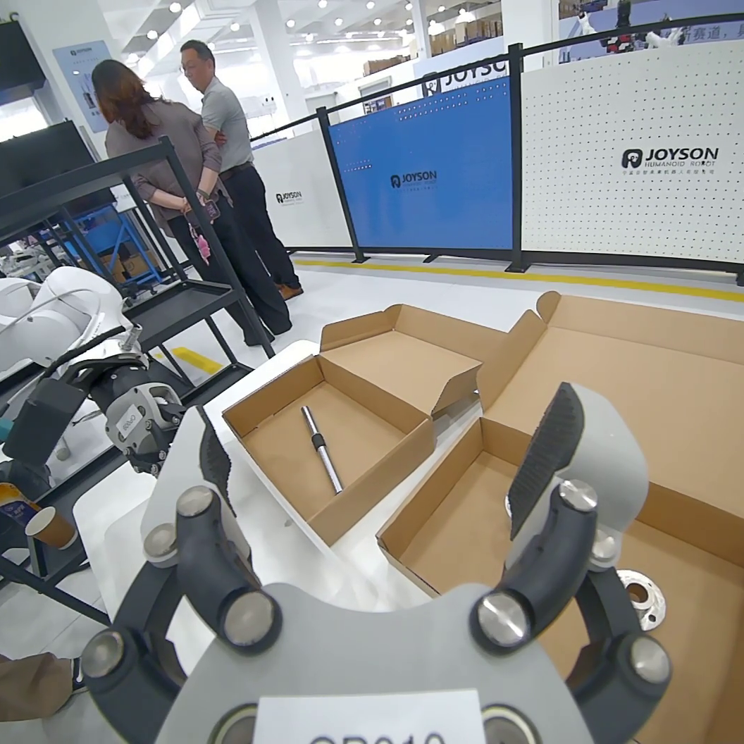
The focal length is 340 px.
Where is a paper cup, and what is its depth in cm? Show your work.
Location: (49, 528)
Edge pixels: (35, 515), (66, 547)
Span in pixels = √((66 − 35)² + (547 − 515)²) = 45 px
True span ≈ 9.1 cm
Distance = focal length × true span / span in pixels = 340 × 9.1 / 45 = 68.8 cm
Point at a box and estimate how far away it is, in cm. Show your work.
Location: (377, 437)
Edge pixels: (272, 483), (377, 387)
Span in pixels = √((377 − 272)² + (483 − 387)²) = 142 px
True span ≈ 21.6 cm
Distance = focal length × true span / span in pixels = 340 × 21.6 / 142 = 51.7 cm
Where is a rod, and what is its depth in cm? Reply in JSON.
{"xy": [318, 440], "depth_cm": 54.4}
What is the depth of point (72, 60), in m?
2.25
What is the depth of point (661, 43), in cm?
130.3
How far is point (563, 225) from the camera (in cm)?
182.9
